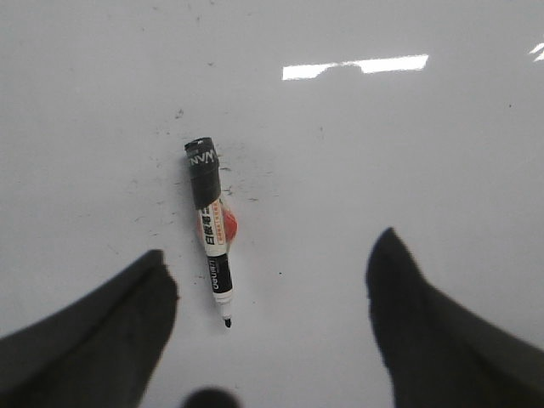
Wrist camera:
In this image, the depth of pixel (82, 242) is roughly 12.3 in.
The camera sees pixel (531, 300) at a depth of 13.2 in.
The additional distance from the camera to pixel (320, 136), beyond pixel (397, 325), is 8.0 in.
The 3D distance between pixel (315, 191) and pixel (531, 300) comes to 7.7 in.
